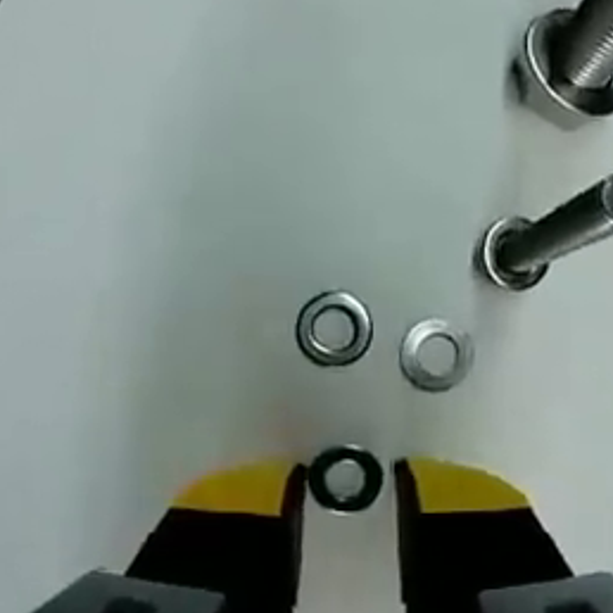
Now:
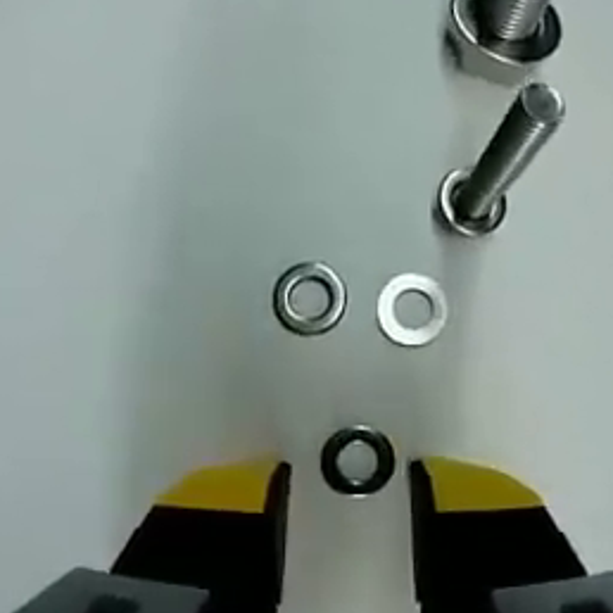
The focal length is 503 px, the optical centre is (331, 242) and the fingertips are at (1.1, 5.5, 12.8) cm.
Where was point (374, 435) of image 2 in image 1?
[363, 454]
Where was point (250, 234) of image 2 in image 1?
[281, 252]
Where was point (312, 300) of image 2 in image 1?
[336, 331]
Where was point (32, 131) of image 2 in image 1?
[63, 96]
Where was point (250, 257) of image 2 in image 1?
[278, 277]
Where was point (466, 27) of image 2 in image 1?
[538, 64]
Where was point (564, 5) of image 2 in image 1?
out of view
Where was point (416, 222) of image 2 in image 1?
[455, 264]
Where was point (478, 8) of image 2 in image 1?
[554, 47]
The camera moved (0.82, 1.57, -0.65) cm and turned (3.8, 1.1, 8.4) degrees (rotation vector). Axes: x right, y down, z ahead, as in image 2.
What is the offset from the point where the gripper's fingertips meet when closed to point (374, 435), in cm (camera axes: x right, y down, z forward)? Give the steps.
In image 1: (363, 454)
Lens distortion: too large to triangulate
Estimated depth ≈ 12.7 cm
Right of the camera ≈ 1.2 cm
Down from the camera ≈ 5.2 cm
Offset = (right, down, depth) - fingertips = (1.2, 5.2, 12.7) - (1.1, 5.5, 12.8) = (0.1, -0.3, -0.1) cm
Would closing now pinch that exact spot? yes
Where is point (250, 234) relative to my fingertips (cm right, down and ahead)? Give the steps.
In image 1: (281, 252)
Lens distortion: small
Corrected for the turn = (281, 252) rotated by (-3.8, -1.1, -8.4) degrees = (276, 293)
Shift in y = 293 - 234 = 59 px
Pixels from centre = 293 - 242 = 51 px
Depth = (focal length · move down - pixels from centre · move ahead) / shift = (503 · 1.57 - 51 · (-0.65)) / 59 = (789.71 - (-33.15)) / 59 = 822.86 / 59 = 13.9 cm
Right of the camera = (x - centre x) · depth / focal length = (250 - 331) · 13.9 / 503 = -2.2 cm
Down from the camera = (y - centre y) · depth / focal length = (234 - 242) · 13.9 / 503 = -0.2 cm
Offset = (right, down, depth) - fingertips = (-2.2, -0.2, 13.9) - (1.1, 5.5, 12.8) = (-3.3, -5.7, 1.1) cm
Would closing now pinch that exact spot? no
